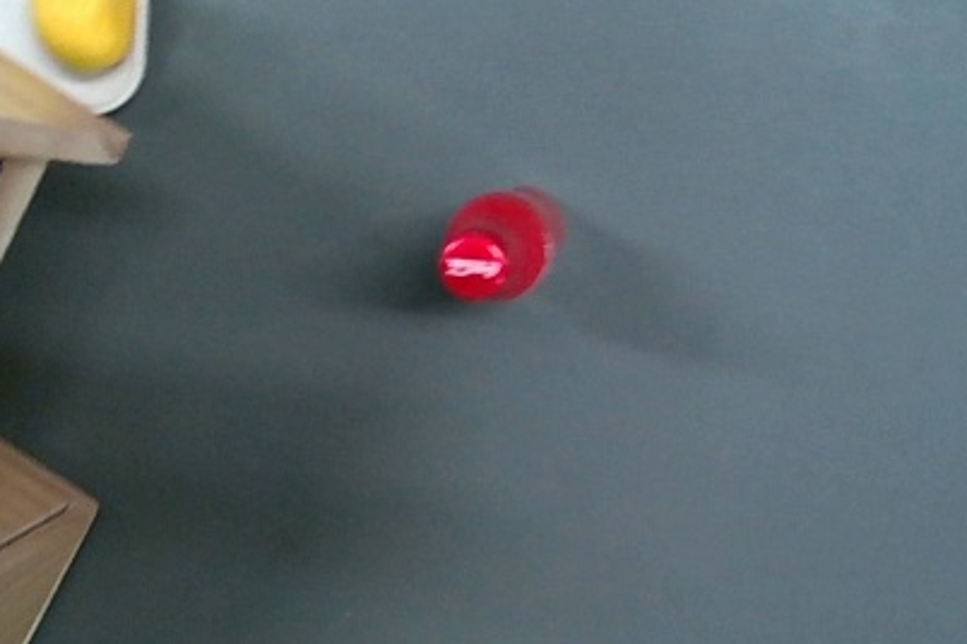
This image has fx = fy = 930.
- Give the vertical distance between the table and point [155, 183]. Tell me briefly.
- Its height is 0 mm.
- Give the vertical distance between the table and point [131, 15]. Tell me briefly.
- It's 20 mm up.
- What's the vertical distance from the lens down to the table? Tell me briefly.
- The camera is at 562 mm.
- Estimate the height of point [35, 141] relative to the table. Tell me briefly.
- Its height is 228 mm.
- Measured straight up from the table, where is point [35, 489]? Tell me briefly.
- It's 30 mm up.
